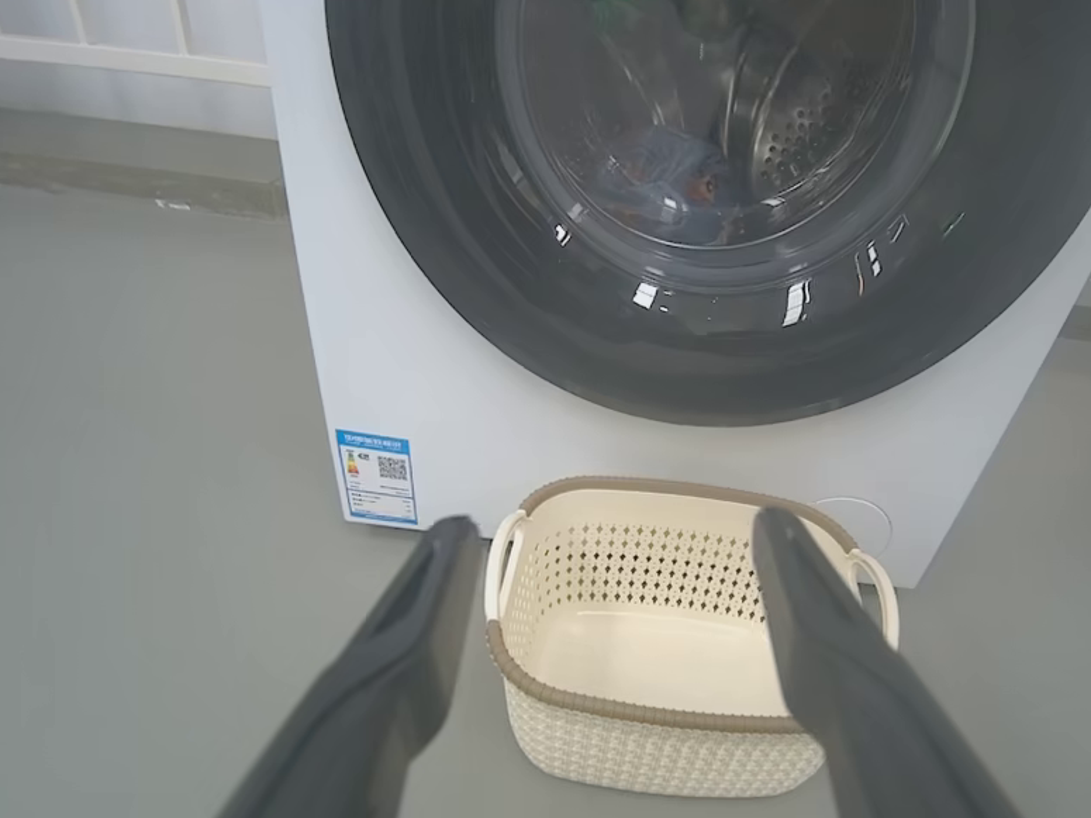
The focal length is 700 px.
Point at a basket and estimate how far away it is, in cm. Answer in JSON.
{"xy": [652, 755], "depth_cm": 44.4}
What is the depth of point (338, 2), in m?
0.390
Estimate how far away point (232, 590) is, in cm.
60.4
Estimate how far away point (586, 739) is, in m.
0.441
